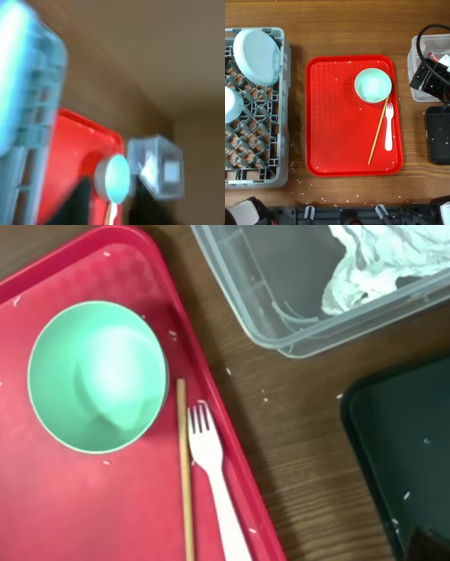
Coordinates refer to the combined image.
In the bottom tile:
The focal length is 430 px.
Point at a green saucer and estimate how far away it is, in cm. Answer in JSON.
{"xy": [95, 378], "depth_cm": 36.9}
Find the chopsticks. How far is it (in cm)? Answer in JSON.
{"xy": [185, 508], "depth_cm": 36.1}
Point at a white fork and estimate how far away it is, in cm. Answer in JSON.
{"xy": [223, 508], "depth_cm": 35.3}
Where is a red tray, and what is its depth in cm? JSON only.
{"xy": [29, 535], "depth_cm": 40.6}
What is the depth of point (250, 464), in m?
0.35
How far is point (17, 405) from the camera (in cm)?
40.7
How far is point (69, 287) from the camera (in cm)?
39.2
